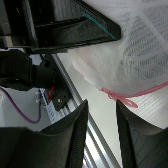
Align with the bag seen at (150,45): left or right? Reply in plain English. In this image, the bag seen at (150,45) sits on the gripper's right.
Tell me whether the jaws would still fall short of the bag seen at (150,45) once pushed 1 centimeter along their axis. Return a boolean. true
